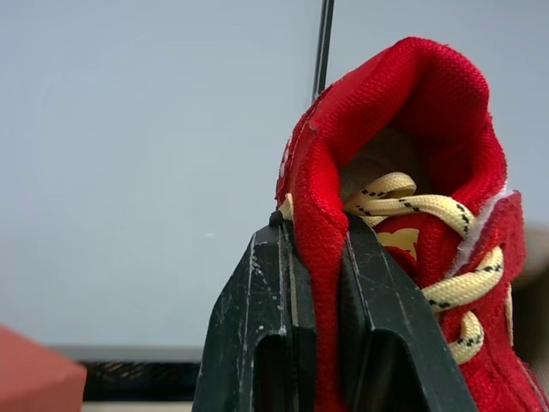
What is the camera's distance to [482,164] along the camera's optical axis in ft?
0.28

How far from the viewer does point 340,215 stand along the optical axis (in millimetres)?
70

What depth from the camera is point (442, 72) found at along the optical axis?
76mm

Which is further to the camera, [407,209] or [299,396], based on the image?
[407,209]

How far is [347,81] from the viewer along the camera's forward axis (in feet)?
0.27

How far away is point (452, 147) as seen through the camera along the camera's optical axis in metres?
0.09

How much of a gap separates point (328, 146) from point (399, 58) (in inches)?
0.97

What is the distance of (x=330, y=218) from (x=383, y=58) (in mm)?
39

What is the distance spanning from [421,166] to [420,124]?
16 mm

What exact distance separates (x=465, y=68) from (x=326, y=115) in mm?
33

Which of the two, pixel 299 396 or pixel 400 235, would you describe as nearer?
pixel 299 396

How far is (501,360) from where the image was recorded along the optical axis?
83 mm

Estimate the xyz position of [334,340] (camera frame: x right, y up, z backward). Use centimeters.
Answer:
(1.1, -2.7, -6.6)

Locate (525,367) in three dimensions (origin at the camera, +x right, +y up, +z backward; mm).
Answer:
(69, -46, -92)

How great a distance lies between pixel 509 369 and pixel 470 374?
0.72 inches

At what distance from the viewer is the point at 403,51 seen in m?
0.07

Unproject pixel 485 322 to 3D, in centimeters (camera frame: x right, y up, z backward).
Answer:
(4.9, -2.8, -7.7)

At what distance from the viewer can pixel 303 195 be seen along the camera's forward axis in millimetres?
72

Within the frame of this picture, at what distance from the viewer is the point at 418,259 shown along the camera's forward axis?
8.0 cm

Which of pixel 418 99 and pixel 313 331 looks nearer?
pixel 313 331
